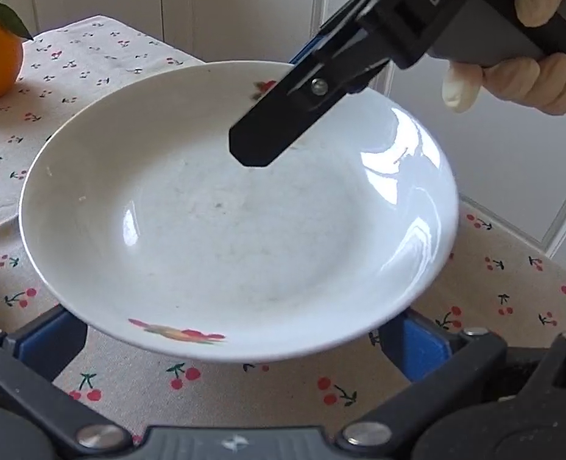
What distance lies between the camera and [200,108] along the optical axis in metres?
0.223

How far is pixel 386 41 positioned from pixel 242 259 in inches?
3.81

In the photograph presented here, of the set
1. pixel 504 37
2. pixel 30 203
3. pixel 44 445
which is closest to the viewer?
pixel 44 445

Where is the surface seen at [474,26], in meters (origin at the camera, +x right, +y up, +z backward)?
(0.087, 0.087, -0.173)

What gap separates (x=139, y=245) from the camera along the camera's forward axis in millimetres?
169

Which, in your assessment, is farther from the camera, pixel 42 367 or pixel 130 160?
pixel 130 160

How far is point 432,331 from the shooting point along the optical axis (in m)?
0.111

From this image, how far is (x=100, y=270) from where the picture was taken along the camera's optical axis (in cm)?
15.2

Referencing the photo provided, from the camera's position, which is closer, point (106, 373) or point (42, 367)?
point (42, 367)

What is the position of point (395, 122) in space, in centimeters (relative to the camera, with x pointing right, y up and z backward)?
(5.1, 4.7, -19.6)

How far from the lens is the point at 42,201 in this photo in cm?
15.6

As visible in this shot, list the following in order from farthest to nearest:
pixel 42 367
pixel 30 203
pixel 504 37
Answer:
pixel 504 37 > pixel 30 203 > pixel 42 367

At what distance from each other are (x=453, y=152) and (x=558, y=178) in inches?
8.28

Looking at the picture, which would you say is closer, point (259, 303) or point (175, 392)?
point (259, 303)

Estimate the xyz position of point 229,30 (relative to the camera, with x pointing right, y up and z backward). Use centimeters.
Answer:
(-12.3, 48.9, -103.3)

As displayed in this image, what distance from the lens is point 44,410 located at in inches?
2.53

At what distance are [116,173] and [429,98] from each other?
72.0 centimetres

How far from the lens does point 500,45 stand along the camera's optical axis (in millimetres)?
178

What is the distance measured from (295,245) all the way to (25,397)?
0.126 meters

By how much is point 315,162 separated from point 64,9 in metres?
1.048

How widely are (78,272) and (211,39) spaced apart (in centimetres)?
108.9

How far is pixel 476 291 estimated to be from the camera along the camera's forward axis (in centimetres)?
23.6

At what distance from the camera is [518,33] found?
17.3 centimetres
